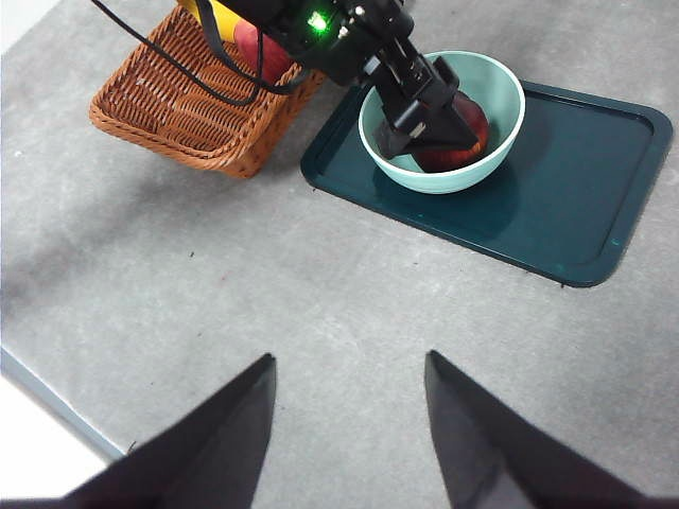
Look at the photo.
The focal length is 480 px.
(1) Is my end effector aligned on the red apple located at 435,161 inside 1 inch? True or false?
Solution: false
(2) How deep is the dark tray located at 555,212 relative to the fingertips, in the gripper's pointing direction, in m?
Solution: 0.238 metres in the pointing direction.
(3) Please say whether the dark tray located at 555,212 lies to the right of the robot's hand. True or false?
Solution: true
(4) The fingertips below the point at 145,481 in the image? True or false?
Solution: False.
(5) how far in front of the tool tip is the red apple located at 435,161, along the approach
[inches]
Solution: 10.2 inches forward.
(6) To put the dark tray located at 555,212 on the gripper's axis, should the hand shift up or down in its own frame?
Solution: Shift down.
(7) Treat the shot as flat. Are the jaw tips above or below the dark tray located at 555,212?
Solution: In the shot, the jaw tips are below the dark tray located at 555,212.
